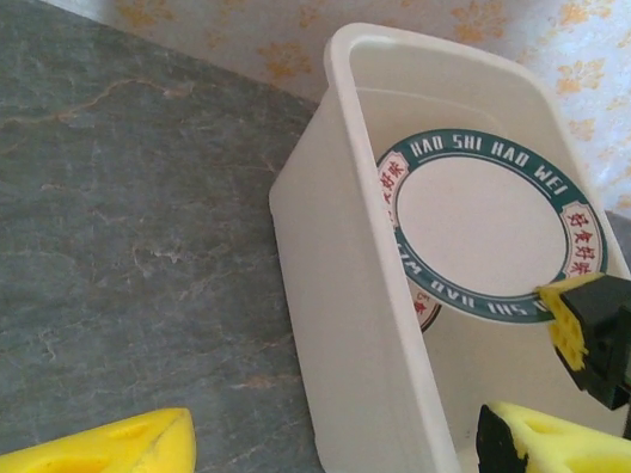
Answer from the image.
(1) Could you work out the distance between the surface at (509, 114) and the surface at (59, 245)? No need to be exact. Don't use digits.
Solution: Thirty-eight centimetres
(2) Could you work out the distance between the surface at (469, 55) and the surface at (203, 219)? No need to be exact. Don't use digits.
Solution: Twenty-five centimetres
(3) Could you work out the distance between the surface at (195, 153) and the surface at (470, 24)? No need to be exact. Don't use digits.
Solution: Twenty-eight centimetres
